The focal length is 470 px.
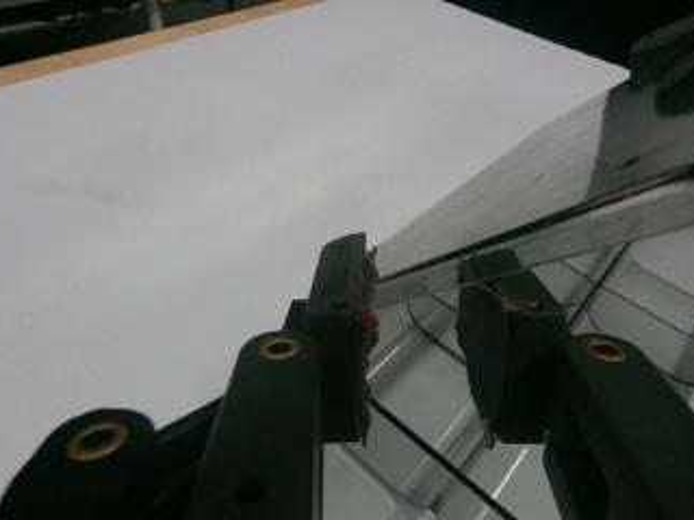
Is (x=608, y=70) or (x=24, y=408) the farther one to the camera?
(x=608, y=70)

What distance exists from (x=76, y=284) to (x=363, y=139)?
0.188 metres

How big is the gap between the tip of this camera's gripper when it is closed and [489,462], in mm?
93

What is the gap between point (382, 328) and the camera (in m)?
0.204

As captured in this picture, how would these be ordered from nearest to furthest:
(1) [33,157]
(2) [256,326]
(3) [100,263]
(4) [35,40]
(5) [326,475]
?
(5) [326,475] < (2) [256,326] < (3) [100,263] < (1) [33,157] < (4) [35,40]

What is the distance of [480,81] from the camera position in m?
0.385

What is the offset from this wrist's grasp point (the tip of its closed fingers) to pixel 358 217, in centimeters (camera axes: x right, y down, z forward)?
(-0.9, -3.0, 14.5)

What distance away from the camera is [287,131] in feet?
1.031

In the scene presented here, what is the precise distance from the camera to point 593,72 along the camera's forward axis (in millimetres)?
414

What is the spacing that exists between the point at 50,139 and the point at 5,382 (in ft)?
0.557

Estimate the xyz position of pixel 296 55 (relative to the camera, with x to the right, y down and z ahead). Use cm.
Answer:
(-4.3, -17.3, 39.7)

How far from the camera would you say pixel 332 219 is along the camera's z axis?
25.5cm

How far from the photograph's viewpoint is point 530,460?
0.167 metres

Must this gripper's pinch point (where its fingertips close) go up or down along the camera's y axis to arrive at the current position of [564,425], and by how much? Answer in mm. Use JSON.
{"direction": "down", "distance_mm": 19}

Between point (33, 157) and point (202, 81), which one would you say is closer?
point (33, 157)

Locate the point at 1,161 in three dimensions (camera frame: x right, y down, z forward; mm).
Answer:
(-197, -56, 274)

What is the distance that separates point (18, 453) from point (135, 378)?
0.138 feet

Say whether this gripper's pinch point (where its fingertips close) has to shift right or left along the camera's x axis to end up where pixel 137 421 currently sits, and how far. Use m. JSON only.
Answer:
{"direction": "left", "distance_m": 0.043}

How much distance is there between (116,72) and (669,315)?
393mm

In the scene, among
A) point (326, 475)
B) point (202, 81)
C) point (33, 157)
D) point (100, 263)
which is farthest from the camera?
point (202, 81)

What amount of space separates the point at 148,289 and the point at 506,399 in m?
0.181

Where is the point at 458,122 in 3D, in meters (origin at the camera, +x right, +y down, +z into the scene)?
(0.081, -0.100, 0.336)

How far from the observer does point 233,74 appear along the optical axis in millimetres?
365

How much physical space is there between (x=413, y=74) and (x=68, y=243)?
284mm

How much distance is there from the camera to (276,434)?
57mm

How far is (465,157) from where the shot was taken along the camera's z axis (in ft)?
1.002

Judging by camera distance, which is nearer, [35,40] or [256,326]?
[256,326]
